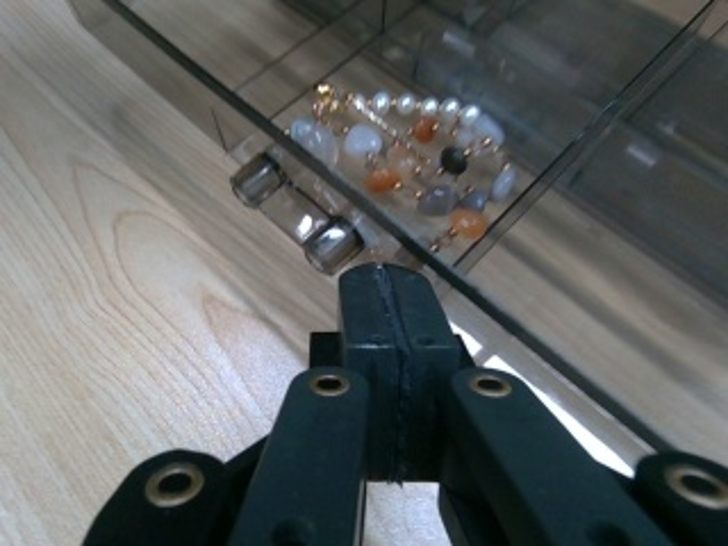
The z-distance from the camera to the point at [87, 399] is 0.12 m.
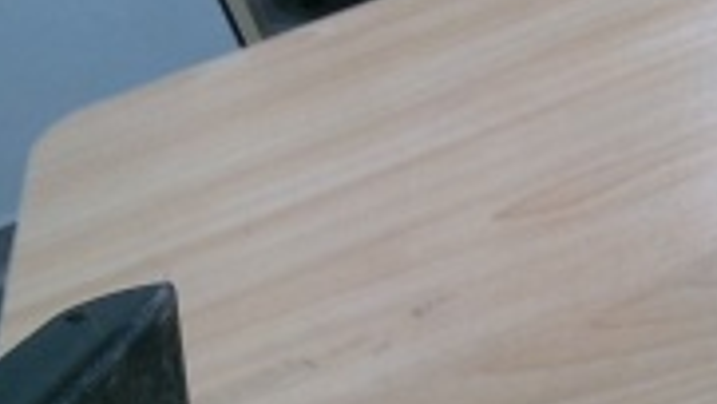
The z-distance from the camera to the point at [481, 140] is 0.29 m.
